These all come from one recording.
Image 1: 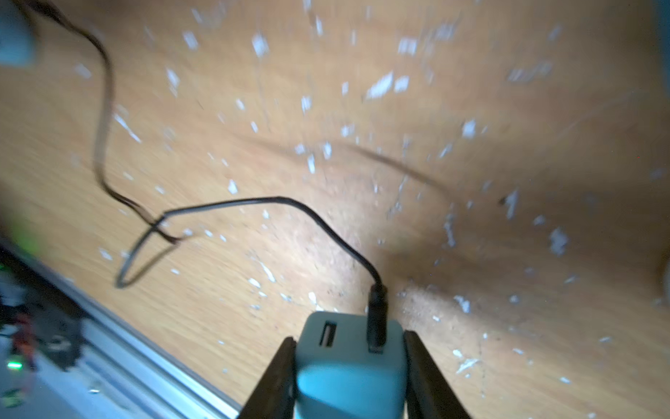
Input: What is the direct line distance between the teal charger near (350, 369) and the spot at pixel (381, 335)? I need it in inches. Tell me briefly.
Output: Estimated: 0.5 in.
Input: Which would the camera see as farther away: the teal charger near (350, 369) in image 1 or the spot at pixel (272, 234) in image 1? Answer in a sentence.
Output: The spot at pixel (272, 234) in image 1 is deeper.
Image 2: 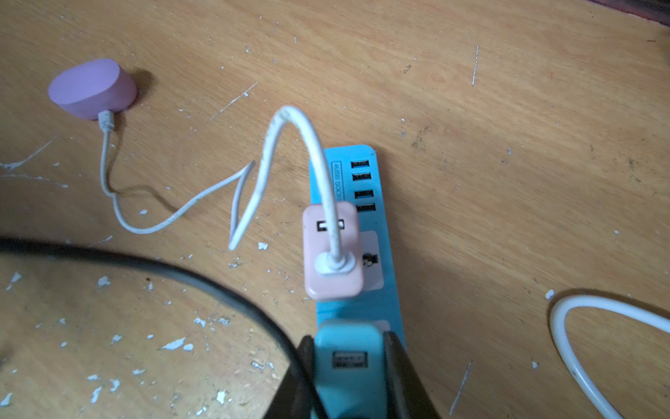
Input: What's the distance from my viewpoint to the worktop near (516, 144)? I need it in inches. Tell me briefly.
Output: 8.2 in.
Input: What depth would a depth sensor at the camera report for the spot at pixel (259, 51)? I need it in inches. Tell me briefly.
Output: About 10.2 in from the camera.
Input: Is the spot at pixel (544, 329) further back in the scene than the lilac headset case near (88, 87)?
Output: Nope.
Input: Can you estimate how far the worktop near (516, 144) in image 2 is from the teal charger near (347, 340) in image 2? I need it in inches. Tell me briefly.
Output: Somewhere around 8.7 in.
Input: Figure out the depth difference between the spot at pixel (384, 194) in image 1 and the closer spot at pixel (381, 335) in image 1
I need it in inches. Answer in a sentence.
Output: Depth difference is 2.0 in.
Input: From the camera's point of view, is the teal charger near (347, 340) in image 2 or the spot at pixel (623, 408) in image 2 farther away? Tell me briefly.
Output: Farther: the spot at pixel (623, 408) in image 2
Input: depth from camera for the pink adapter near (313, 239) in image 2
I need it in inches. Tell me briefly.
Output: About 4.1 in from the camera.
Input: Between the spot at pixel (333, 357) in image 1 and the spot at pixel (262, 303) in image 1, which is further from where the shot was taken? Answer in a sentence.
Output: The spot at pixel (262, 303) in image 1 is more distant.
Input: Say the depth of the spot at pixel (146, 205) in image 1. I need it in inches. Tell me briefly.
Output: Roughly 7.4 in.
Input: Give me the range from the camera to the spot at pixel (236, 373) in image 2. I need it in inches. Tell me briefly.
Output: Roughly 6.3 in from the viewpoint.
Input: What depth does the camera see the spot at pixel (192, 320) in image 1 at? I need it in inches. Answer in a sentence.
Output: Its depth is about 7.6 in.
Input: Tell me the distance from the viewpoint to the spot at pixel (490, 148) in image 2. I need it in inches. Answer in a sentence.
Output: I'd estimate 8.2 in.
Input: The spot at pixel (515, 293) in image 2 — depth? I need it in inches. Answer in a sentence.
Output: The spot at pixel (515, 293) in image 2 sits about 6.6 in away.
